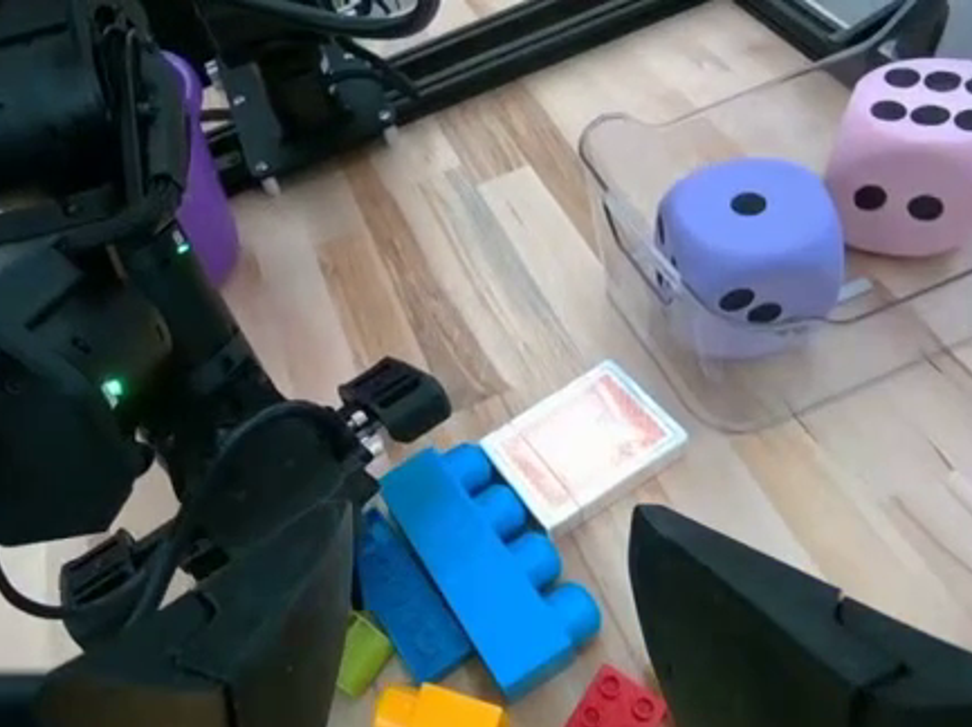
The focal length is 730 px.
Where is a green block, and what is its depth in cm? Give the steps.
Location: (367, 642)
Edges: (358, 697), (372, 624)
Size in pixels = √((372 − 358)² + (697 − 624)²) = 74 px
Real size ≈ 3.4 cm
Depth = focal length × real size / size in pixels = 730 × 3.4 / 74 = 33.5 cm
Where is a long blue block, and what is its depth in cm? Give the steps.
Location: (492, 562)
Edges: (425, 451), (560, 666)
Size in pixels = √((560 − 425)² + (666 − 451)²) = 254 px
Real size ≈ 12.9 cm
Depth = focal length × real size / size in pixels = 730 × 12.9 / 254 = 37.1 cm
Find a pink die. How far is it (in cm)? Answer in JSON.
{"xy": [934, 113], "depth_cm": 37.7}
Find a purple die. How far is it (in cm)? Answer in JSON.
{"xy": [750, 232], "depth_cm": 35.9}
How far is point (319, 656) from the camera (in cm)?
8.7
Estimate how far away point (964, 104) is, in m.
0.375
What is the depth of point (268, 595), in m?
0.074
